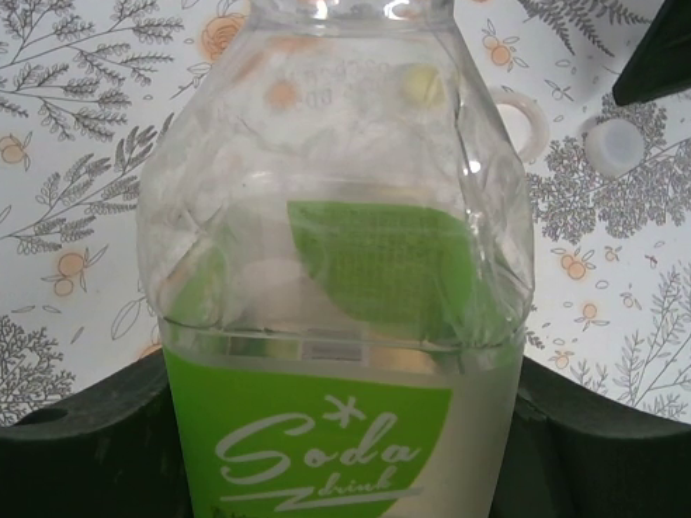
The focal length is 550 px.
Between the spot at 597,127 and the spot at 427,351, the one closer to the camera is the spot at 427,351.
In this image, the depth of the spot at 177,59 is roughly 11.0 inches.
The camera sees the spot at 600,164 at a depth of 12.9 inches.
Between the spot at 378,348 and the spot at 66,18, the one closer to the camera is the spot at 378,348.
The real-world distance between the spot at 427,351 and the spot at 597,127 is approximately 12.1 inches.
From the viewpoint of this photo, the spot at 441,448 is 3.0 inches away.
